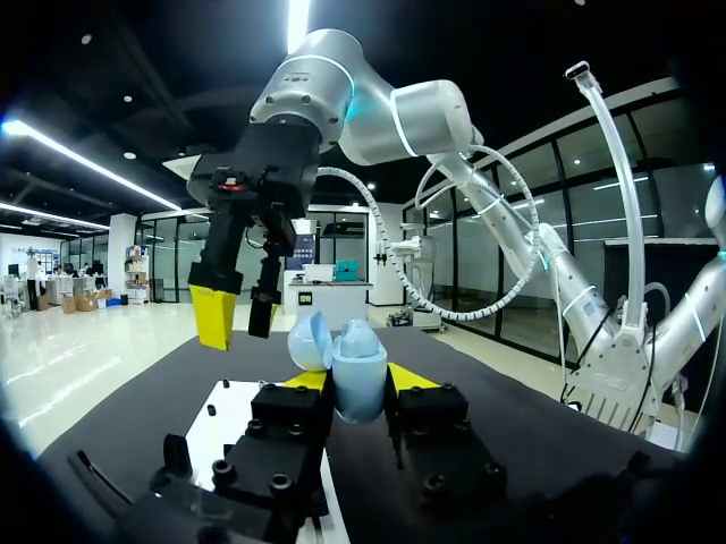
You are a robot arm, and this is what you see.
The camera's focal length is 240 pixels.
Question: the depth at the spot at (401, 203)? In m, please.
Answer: approximately 5.12 metres

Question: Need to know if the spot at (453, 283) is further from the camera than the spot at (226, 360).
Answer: yes

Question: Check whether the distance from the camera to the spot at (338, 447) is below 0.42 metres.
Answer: yes

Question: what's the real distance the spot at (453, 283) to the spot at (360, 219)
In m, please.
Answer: approximately 2.53 metres

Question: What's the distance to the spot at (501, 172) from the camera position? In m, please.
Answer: approximately 2.55 metres

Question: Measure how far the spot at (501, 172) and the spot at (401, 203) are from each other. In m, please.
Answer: approximately 2.77 metres

